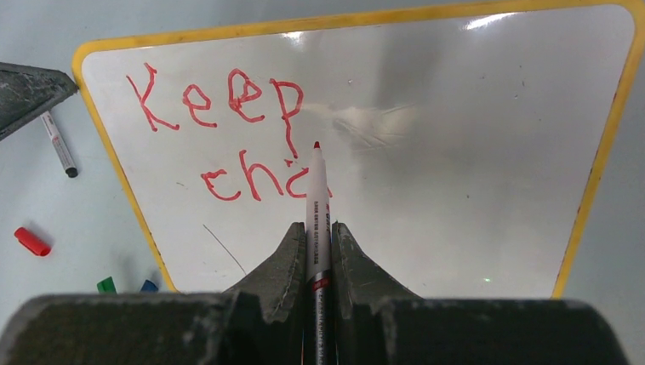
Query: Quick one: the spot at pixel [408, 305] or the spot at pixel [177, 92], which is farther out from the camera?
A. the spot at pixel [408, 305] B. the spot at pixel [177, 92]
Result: B
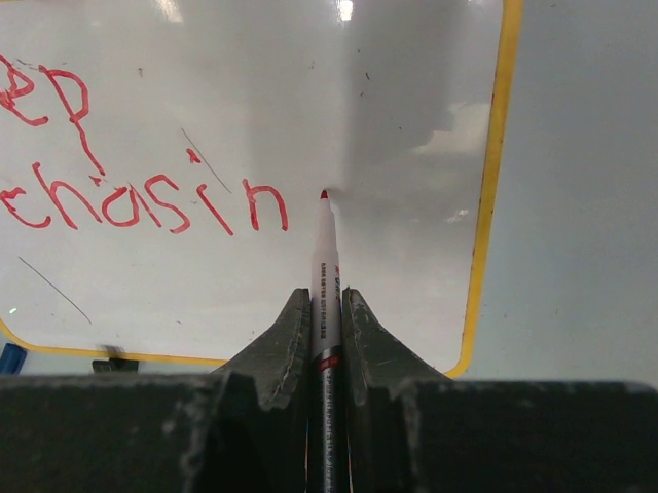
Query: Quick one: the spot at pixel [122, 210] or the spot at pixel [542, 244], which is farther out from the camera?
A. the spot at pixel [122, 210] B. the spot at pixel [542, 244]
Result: B
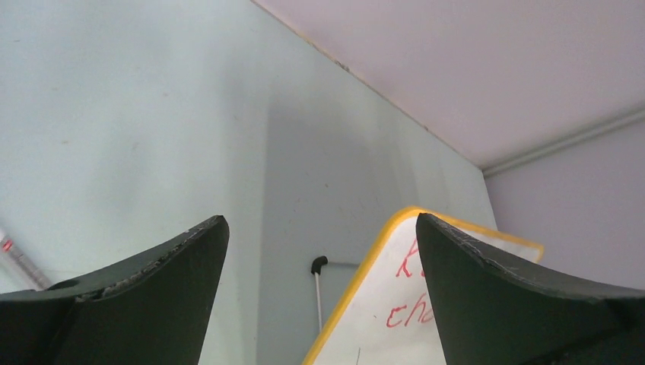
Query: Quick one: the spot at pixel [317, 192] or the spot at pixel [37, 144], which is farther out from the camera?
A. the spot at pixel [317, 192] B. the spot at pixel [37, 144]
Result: A
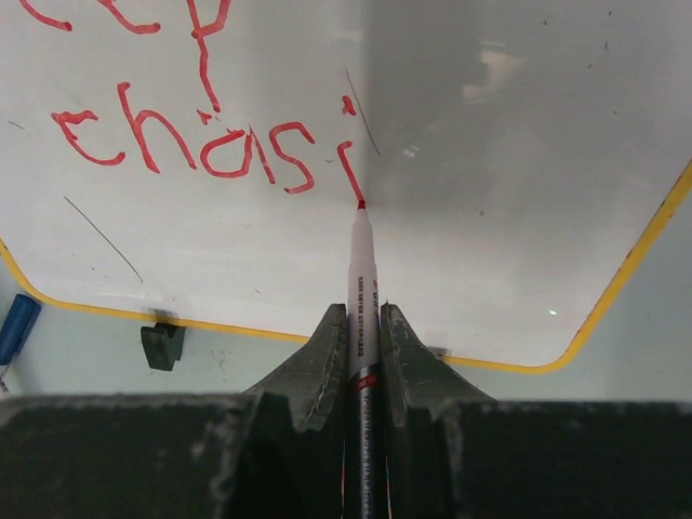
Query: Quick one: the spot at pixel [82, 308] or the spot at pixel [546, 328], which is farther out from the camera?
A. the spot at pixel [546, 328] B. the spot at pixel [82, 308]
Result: B
